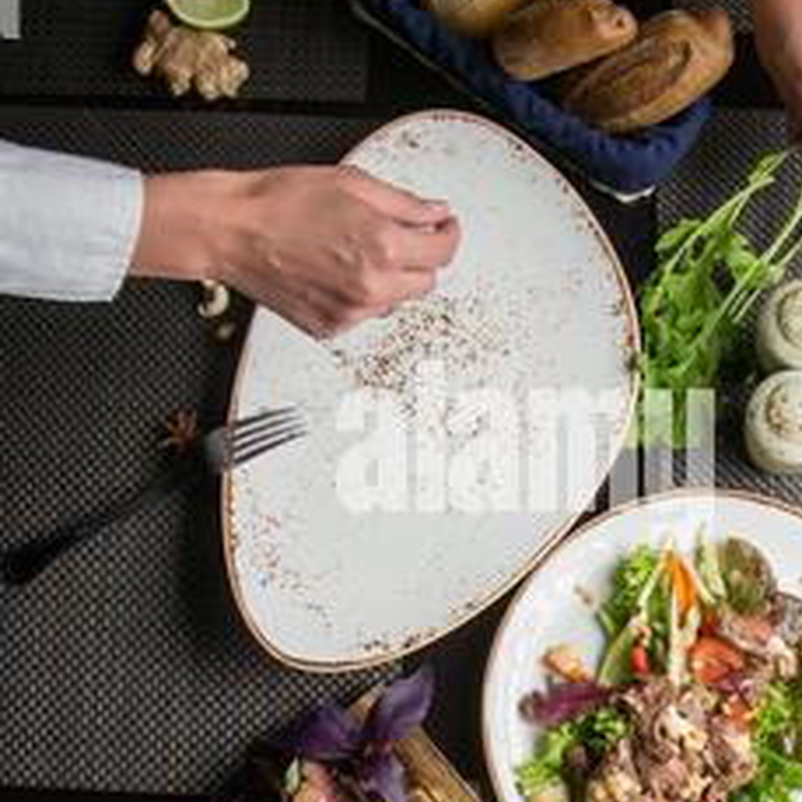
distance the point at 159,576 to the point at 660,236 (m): 0.4
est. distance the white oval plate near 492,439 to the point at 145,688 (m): 0.3
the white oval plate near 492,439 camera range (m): 1.7
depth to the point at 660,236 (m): 1.8
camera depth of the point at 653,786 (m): 1.7
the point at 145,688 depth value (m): 1.7
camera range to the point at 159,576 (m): 1.7
